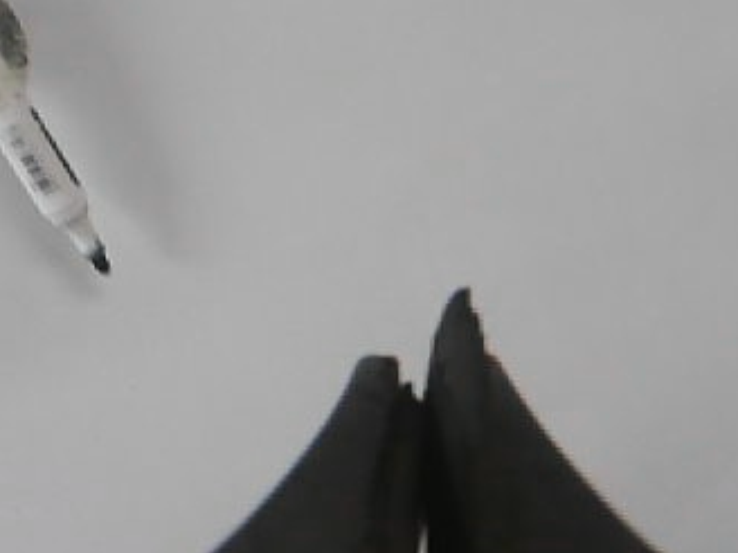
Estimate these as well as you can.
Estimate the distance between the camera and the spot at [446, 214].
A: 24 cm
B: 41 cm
B
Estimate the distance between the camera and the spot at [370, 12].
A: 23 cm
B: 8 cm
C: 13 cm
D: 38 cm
D
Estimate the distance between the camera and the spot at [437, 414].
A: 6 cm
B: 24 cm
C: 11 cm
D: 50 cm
C
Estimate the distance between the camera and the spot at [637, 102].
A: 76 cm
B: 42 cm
B
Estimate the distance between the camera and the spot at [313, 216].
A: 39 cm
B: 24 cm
A
